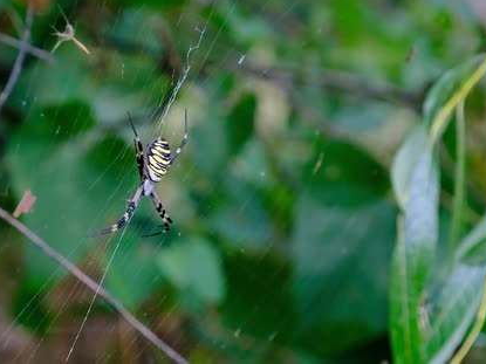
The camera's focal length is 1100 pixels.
Operator: How far are the spot at pixel [127, 272] and the spider at pixel [149, 178] from each other in mm?
Robot: 29 millimeters
Operator: Checking: how far is the spot at pixel [317, 211] from my camera right now in mm?
Robot: 362 millimeters
Operator: I want to know how far the spot at pixel [286, 300] is from the spot at pixel [317, 211]. Report lengths in mm.
Robot: 31 millimeters
